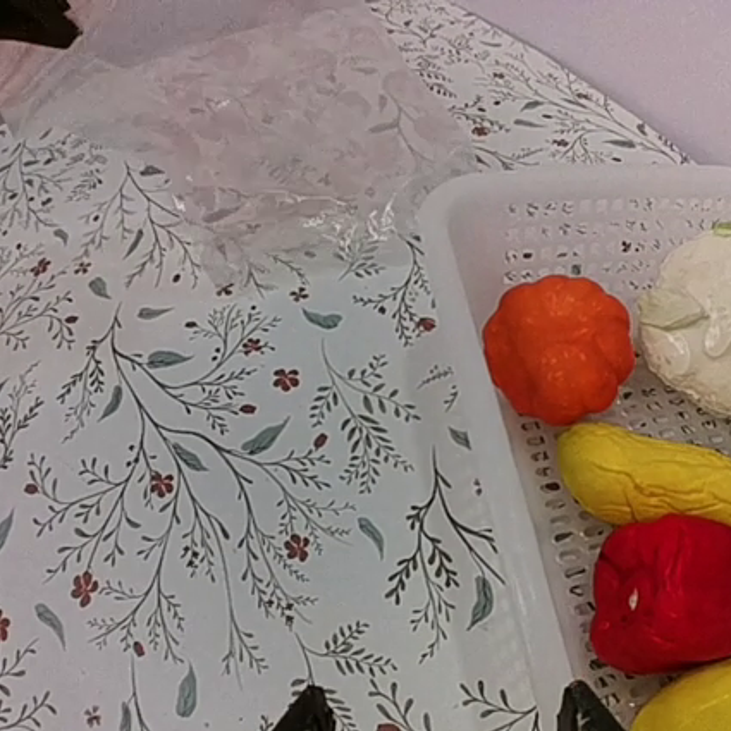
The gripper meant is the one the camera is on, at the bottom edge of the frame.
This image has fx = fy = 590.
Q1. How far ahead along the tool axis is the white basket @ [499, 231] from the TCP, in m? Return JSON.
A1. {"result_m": 0.248}

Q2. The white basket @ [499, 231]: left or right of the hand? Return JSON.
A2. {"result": "right"}

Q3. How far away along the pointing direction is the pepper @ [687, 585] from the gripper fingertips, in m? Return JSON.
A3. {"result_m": 0.098}

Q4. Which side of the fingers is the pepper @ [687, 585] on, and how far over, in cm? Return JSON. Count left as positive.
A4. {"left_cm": -9.8}

